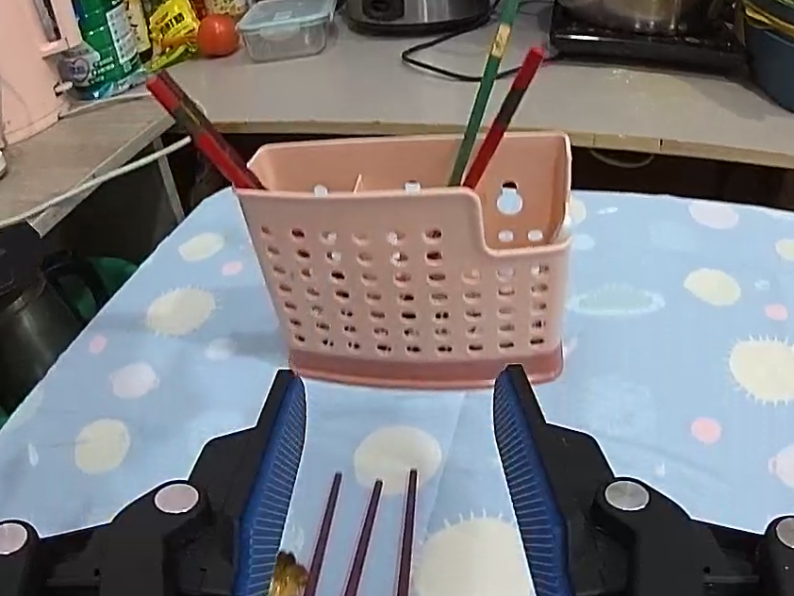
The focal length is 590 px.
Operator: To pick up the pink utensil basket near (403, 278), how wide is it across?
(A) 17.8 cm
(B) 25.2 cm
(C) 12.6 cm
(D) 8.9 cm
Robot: A
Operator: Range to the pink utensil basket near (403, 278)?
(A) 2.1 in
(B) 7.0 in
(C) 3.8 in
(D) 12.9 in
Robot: D
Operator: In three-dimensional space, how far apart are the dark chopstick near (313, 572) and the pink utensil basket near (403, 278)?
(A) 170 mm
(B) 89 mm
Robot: A
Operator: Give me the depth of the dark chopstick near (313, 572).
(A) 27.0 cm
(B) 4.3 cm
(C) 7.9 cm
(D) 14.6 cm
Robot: A
